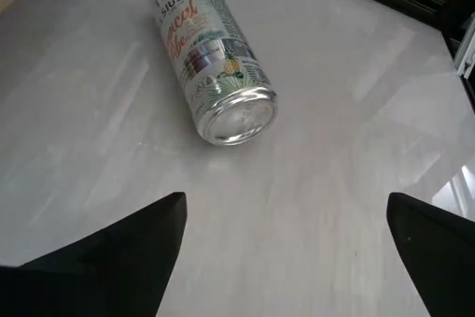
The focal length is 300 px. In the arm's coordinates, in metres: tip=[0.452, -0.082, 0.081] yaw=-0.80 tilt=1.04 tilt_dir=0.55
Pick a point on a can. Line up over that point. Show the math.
Can: pixel (220, 74)
Going straight down, the gripper lands at: (224, 271)
Offset right in the image ≈ -0.024 m
Offset up in the image ≈ 0.096 m
Image right, in the arm's axes = (cos(yaw), sin(yaw)) = (cos(-0.80), sin(-0.80)) = (0.697, -0.717)
Image up, in the arm's axes = (-sin(yaw), cos(yaw)) = (0.717, 0.697)
Move = offset right * image right + offset up * image up = -0.024 * (0.697, -0.717) + 0.096 * (0.717, 0.697) = (0.052, 0.084) m
Goal = tip + move = (0.452, -0.082) + (0.052, 0.084) = (0.504, 0.002) m
Distance to move = sqrt(0.052^2 + 0.084^2) = 0.099 m
Lined up to begin with (within 0.02 m)? 0.099 >= 0.02, so no
